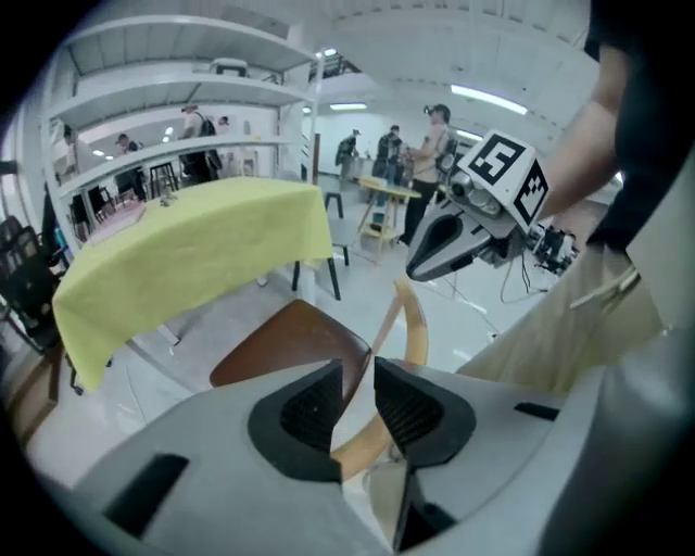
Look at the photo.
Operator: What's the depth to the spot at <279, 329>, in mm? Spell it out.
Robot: Four hundred ninety-eight millimetres
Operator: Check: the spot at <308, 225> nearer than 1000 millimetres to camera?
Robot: Yes
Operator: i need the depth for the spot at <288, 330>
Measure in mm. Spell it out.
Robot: Five hundred one millimetres
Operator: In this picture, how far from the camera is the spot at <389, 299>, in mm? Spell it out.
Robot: One thousand two hundred ninety-nine millimetres
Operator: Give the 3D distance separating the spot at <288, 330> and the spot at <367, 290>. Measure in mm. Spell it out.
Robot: Nine hundred ten millimetres
